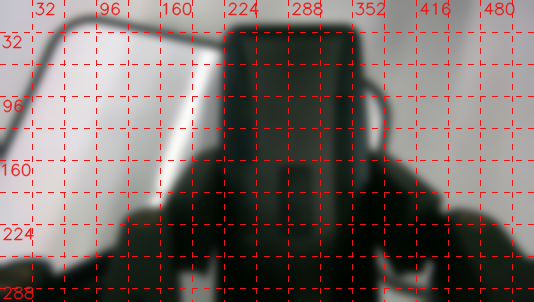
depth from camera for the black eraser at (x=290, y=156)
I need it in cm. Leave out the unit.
8.0

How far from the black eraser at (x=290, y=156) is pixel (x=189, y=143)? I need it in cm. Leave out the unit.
5.8

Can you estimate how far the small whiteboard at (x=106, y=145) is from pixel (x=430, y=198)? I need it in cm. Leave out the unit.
12.5

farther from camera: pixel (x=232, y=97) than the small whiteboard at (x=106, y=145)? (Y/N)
N

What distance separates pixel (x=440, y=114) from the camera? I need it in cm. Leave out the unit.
12.4

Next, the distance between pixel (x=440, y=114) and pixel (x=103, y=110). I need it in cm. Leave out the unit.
15.4

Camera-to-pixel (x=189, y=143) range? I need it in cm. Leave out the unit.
12.1

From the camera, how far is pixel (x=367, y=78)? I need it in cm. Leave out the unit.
12.8

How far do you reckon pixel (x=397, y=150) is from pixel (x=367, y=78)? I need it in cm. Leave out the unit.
3.6

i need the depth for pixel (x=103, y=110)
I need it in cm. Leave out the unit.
12.5

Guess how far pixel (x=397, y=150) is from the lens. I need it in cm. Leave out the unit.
12.1

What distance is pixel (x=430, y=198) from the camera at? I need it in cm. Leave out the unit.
6.1

